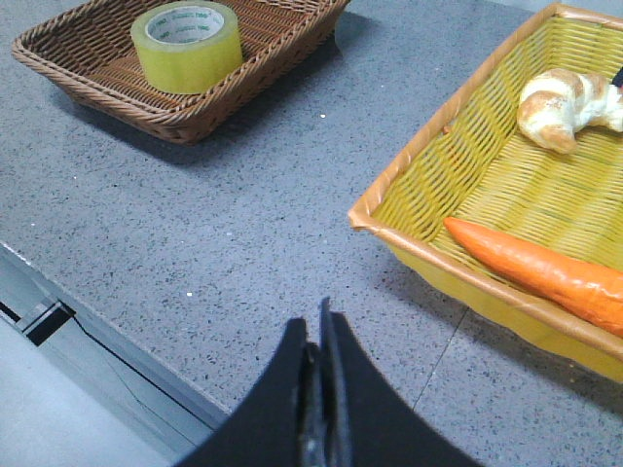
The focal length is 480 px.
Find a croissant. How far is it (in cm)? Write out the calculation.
Pixel: (564, 98)
Endpoints: (569, 71), (569, 152)
Apparent size = 152 − 71 = 81 px
Actual size ≈ 7.5 cm
Depth = focal length × actual size ÷ apparent size = 480 × 7.5 ÷ 81 = 44.4 cm
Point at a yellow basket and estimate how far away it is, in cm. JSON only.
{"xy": [409, 185], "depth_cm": 34.5}
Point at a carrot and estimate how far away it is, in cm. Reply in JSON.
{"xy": [536, 267], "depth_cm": 31.5}
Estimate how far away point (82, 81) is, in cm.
43.9
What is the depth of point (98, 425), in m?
1.097
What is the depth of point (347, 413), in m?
0.073
